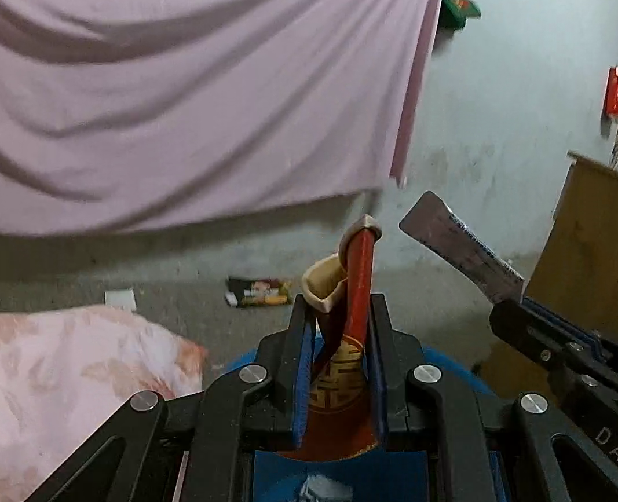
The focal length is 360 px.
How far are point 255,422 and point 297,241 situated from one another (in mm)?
1194

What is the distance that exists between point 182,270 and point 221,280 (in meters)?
0.14

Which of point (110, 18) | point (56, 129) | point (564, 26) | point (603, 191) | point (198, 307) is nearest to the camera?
point (603, 191)

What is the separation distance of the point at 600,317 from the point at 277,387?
2.407 ft

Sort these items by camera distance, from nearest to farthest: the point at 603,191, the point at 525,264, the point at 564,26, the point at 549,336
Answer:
the point at 549,336 < the point at 603,191 < the point at 564,26 < the point at 525,264

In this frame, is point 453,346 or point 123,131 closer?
point 123,131

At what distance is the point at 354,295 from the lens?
10.4 centimetres

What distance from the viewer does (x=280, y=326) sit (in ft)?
3.53

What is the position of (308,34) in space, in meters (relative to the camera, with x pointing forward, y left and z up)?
(0.871, 0.011, 0.606)

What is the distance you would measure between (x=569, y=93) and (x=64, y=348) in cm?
232.3

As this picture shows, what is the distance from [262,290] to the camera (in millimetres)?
1214

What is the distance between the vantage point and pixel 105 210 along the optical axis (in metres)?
0.84

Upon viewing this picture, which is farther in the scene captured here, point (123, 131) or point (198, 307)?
point (198, 307)

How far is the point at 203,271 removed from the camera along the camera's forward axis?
46.23 inches

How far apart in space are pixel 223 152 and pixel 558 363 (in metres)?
0.92

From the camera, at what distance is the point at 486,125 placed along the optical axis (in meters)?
1.35

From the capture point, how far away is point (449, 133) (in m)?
1.29

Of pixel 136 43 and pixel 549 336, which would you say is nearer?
pixel 549 336

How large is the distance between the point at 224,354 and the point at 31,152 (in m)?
0.74

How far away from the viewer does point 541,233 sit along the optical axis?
6.422ft

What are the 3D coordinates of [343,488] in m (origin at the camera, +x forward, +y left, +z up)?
(0.430, -0.042, -0.345)

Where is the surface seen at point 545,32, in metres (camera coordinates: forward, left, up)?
(1.228, -1.168, 1.063)

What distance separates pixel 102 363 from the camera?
0.22 m
